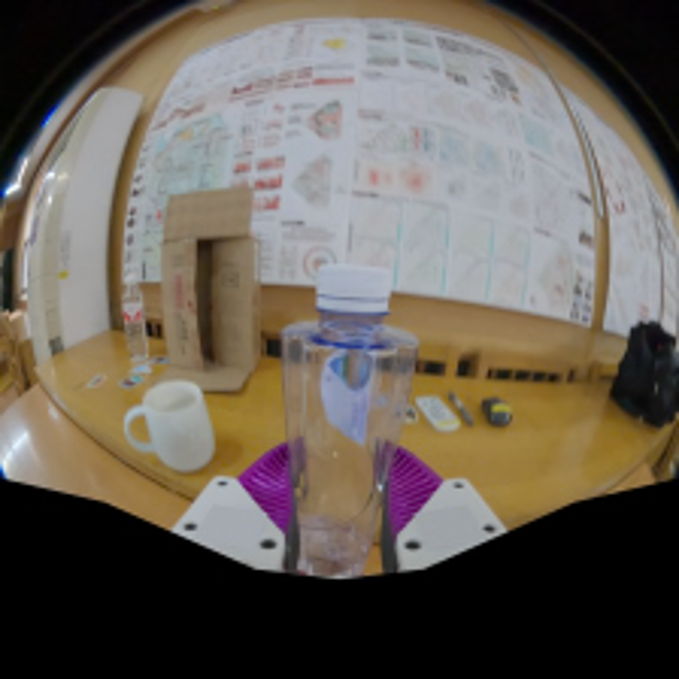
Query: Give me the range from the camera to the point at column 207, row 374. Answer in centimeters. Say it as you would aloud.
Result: Fifty-four centimetres.
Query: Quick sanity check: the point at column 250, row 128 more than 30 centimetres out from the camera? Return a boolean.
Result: True
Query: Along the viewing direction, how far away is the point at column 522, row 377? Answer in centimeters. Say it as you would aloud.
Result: Sixty-six centimetres.
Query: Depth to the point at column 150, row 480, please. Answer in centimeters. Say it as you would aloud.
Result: Twenty-seven centimetres.
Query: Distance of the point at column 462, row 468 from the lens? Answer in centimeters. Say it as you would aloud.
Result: Thirty-two centimetres.
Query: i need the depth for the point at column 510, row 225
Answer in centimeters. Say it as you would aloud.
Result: Fifty-four centimetres.
